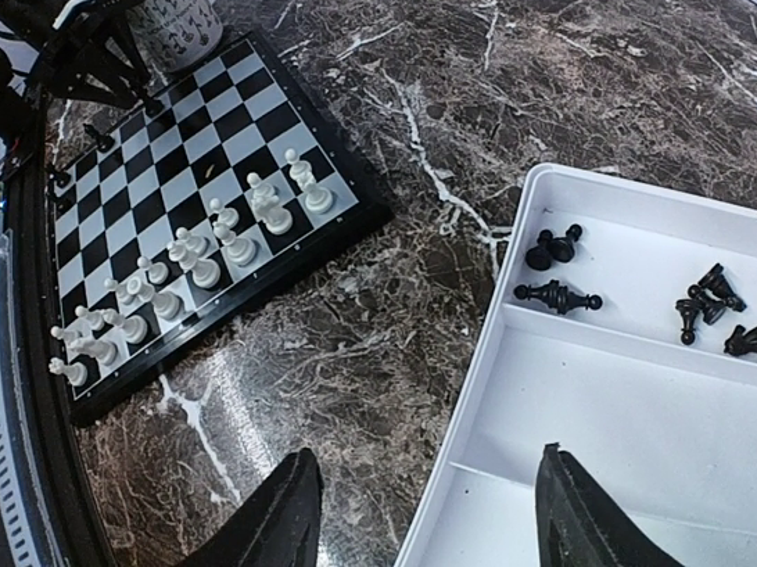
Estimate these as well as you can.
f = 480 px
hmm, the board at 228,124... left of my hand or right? Left.
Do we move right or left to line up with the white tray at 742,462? Right.
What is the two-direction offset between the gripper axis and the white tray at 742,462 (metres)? Right by 0.162 metres, down by 0.099 metres.
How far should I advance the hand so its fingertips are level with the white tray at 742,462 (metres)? 0.058 metres.
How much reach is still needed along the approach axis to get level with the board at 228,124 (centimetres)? 30.3 centimetres.
